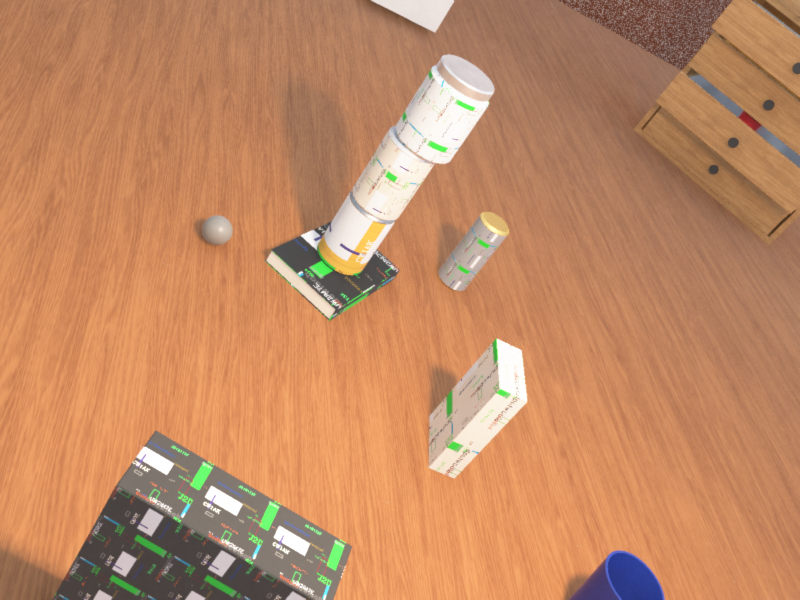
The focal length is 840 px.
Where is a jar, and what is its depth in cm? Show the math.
Pixel: (444, 109)
Edge pixels: (414, 154), (474, 65)
Size in pixels = sqrt((474 - 414)^2 + (154 - 65)^2) = 107 px
Actual size ≈ 13.4 cm
Depth = focal length * actual size / size in pixels = 840 * 13.4 / 107 = 105.2 cm
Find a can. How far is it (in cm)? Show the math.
Pixel: (351, 238)
Edge pixels: (331, 222), (374, 251)
Size in pixels = sqrt((374 - 331)^2 + (251 - 222)^2) = 52 px
Actual size ≈ 7.3 cm
Depth = focal length * actual size / size in pixels = 840 * 7.3 / 52 = 117.9 cm
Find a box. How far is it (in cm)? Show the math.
Pixel: (477, 408)
Edge pixels: (429, 466), (521, 358)
Size in pixels = sqrt((521 - 429)^2 + (466 - 358)^2) = 142 px
Actual size ≈ 17.6 cm
Depth = focal length * actual size / size in pixels = 840 * 17.6 / 142 = 104.1 cm
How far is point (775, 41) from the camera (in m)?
2.071
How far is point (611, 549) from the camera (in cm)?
111.2
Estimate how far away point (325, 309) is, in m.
1.144
